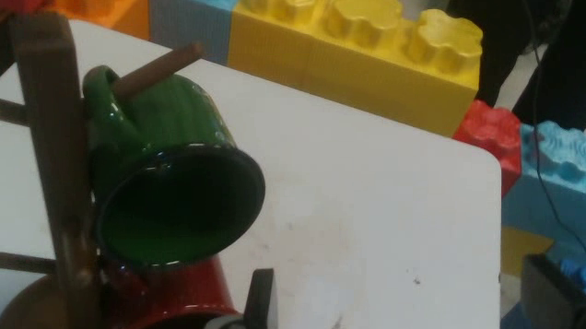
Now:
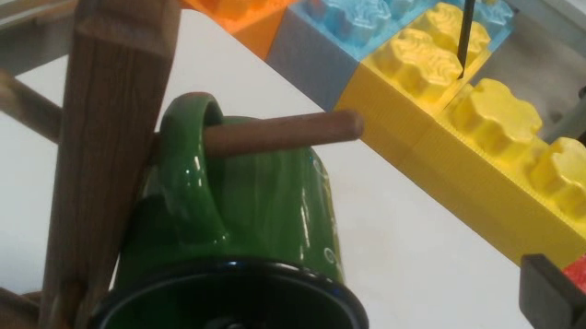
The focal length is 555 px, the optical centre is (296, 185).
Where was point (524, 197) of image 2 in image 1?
[409, 73]
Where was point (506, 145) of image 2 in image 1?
[379, 35]
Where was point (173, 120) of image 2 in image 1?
[89, 86]
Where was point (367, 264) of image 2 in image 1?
[291, 168]
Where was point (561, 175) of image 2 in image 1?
[430, 43]
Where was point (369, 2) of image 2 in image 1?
out of view
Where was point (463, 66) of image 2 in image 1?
out of view
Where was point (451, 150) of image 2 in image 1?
[337, 58]
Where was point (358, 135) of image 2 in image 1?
[200, 54]
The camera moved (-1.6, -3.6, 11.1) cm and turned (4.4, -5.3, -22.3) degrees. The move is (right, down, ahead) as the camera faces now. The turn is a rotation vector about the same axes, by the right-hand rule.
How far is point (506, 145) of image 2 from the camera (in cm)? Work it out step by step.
Match in image 1: (379, 35)
Lens distortion: small
With the camera's turn undone = (379, 35) rotated by (-4.4, 5.3, 22.3) degrees = (473, 129)
Disparity in x = 473 - 506 = -33 px
Pixels from centre = 473 - 296 = 177 px
Depth = (focal length × move right - pixels from centre × move ahead) / disparity = (555 × (-1.6) - 177 × 11.1) / (-33) = (-888 - 1964.7) / (-33) = -2852.7 / (-33) = 86.4 cm
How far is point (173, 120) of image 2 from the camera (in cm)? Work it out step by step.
Match in image 1: (89, 86)
Lens distortion: small
With the camera's turn undone = (89, 86) rotated by (-4.4, 5.3, 22.3) degrees = (189, 72)
Disparity in y = 72 - 120 = -48 px
Pixels from centre = 72 - 185 = -113 px
Depth = (focal length × move down - pixels from centre × move ahead) / disparity = (555 × (-3.6) - (-113) × 11.1) / (-48) = (-1998 - (-1254.3)) / (-48) = -743.7 / (-48) = 15.5 cm
